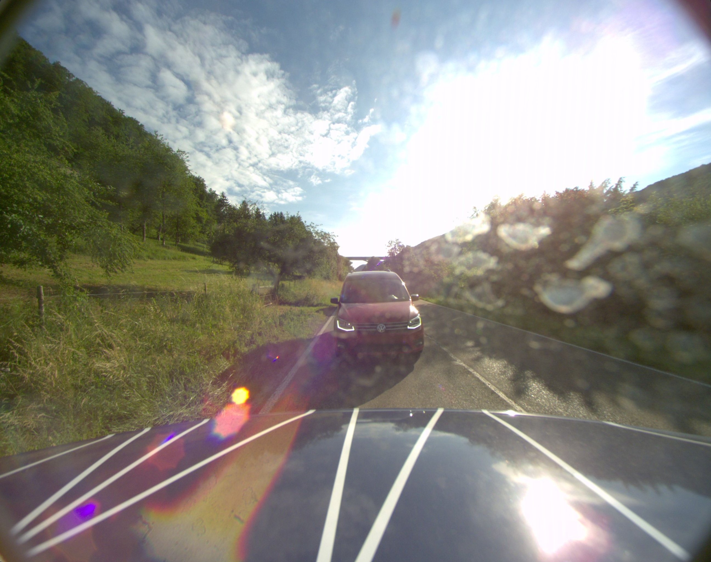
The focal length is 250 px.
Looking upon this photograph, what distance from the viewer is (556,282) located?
38.7ft

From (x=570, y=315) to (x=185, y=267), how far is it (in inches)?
1370

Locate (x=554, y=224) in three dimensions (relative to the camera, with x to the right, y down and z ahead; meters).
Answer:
(9.84, -2.97, 12.43)

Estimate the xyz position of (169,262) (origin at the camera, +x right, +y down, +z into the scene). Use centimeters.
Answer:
(-2287, -256, 3042)

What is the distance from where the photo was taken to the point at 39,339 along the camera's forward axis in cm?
308

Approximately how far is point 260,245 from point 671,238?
2033 cm

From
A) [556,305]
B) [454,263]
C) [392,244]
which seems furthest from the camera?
[392,244]

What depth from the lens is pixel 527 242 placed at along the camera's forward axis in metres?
13.5

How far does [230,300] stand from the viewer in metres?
9.37

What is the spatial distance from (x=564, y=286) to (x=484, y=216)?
9770 millimetres

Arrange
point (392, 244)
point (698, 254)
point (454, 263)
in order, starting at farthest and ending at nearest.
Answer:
1. point (392, 244)
2. point (454, 263)
3. point (698, 254)

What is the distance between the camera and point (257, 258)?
1864 centimetres

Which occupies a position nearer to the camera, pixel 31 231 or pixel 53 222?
pixel 31 231

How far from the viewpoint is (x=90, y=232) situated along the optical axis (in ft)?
22.9

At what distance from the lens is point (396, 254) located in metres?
65.2

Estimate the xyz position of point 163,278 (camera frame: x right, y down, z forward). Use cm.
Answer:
(-1651, -48, 2130)

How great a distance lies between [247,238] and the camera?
18180 millimetres

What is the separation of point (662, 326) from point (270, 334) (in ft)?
39.6

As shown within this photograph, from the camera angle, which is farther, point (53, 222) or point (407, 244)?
point (407, 244)

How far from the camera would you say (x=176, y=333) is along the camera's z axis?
19.0 feet

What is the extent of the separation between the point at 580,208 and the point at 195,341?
17.2m

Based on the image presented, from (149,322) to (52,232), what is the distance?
449 centimetres

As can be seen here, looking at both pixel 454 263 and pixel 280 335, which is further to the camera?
pixel 454 263
